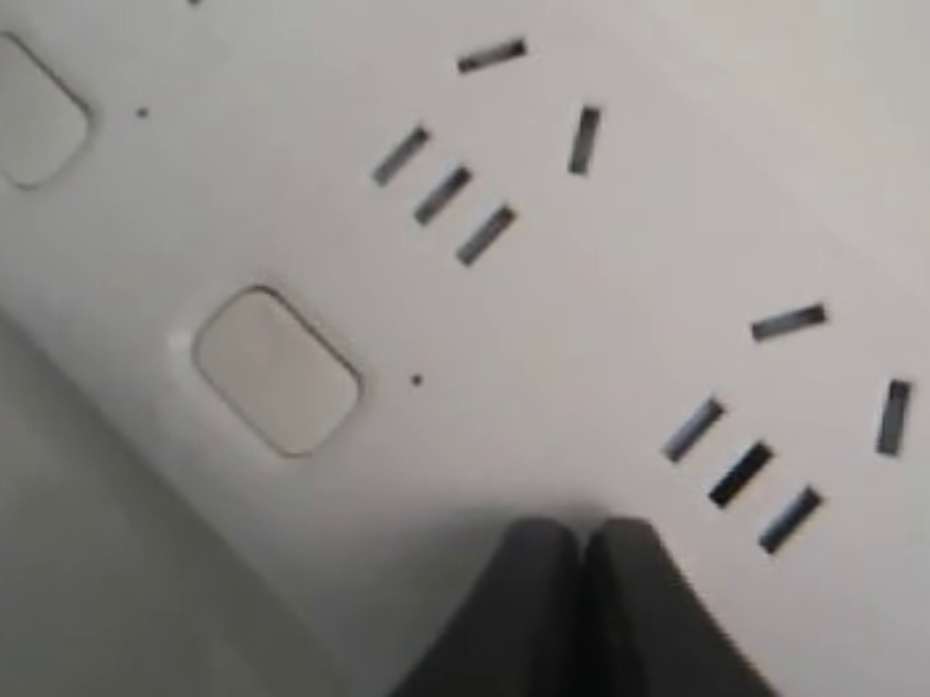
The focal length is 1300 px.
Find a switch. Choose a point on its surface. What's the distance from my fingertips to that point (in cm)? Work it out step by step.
Where the fingertips would meet: at (582, 690), depth ≈ 12.0 cm
Switch: at (276, 372), depth ≈ 13.2 cm
Forward = object depth - fingertip depth = 13.2 - 12.0 = 1.2 cm
Right of the fingertips ≈ -3.1 cm
Down from the fingertips ≈ -2.9 cm
Total distance = √(forward² + right² + down²) = √(1.2² + (-3.1)² + (-2.9)²) = 4.4 cm
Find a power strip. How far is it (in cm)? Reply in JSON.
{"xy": [359, 115], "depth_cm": 13.5}
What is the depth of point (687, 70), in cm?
13.6
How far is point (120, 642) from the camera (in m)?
0.140
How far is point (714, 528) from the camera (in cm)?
12.4
